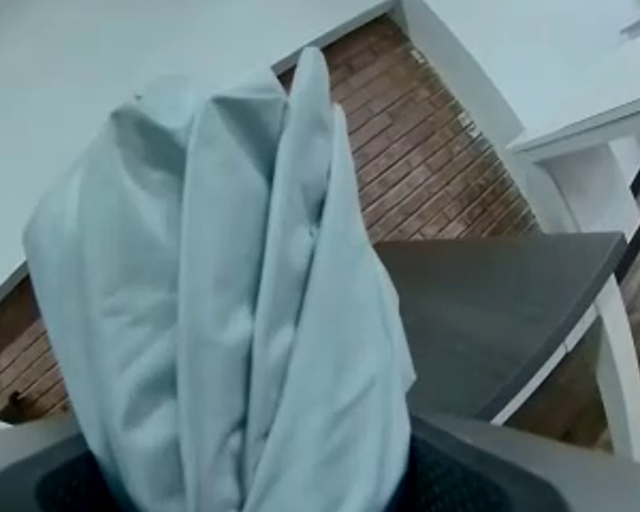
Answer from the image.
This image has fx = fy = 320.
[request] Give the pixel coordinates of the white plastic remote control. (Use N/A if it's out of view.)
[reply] N/A
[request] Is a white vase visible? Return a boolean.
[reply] false
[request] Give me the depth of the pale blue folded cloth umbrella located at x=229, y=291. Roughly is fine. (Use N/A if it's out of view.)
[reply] Close to 7cm.
